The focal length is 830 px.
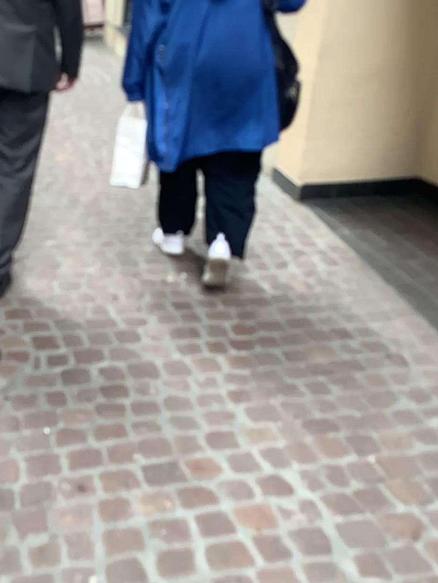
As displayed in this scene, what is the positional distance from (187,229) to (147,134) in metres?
0.60

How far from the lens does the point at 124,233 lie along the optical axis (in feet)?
12.2

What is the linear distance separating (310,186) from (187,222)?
113 centimetres

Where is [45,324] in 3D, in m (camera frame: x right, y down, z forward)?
(-0.60, 0.11, 2.85)

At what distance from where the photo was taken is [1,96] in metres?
2.83

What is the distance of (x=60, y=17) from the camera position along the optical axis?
2.76 meters

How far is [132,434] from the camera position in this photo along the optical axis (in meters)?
2.33

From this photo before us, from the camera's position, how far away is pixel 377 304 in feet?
10.6

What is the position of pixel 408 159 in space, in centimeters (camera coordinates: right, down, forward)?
(103, -72, 455)

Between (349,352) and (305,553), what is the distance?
1.04m

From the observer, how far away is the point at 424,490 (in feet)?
7.23

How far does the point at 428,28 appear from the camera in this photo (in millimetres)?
4252

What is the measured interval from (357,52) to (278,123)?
1.31 m

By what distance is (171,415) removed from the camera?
243 cm

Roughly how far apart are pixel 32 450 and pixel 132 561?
491 millimetres

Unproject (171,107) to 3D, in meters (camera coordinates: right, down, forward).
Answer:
(-0.17, -0.67, 3.00)

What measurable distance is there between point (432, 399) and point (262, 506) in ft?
2.61

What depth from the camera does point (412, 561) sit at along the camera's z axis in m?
1.95
